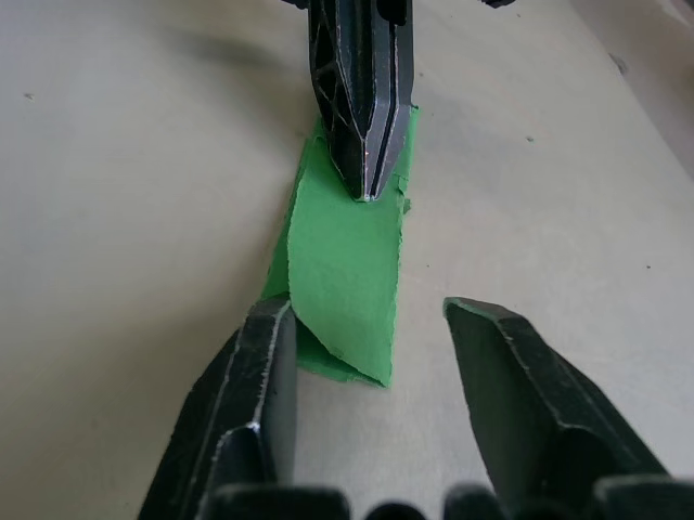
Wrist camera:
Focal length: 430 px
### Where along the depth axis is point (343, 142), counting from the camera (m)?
It's roughly 0.133m from the lens.

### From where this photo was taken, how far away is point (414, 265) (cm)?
Roughly 13.2cm.

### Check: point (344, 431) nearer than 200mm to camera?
Yes

